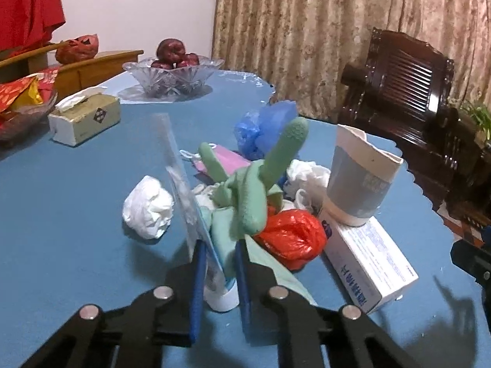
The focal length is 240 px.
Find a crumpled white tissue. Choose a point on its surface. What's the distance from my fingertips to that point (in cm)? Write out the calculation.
Where the fingertips would meet: at (219, 252), depth ≈ 13.1 cm
Crumpled white tissue: at (148, 207), depth ≈ 18.9 cm
Ahead = object depth - fingertip depth = 18.9 - 13.1 = 5.8 cm
Right of the fingertips ≈ -5.8 cm
Down from the fingertips ≈ -2.1 cm
Total distance = √(ahead² + right² + down²) = √(5.8² + (-5.8)² + (-2.1)²) = 8.5 cm
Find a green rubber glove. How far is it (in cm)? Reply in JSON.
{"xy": [253, 183], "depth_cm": 16.2}
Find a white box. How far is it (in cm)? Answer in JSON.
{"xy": [370, 265], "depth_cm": 15.4}
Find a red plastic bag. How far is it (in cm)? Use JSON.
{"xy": [290, 235], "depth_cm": 16.8}
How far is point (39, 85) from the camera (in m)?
0.405
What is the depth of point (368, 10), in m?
1.214
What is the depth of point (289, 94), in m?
2.073
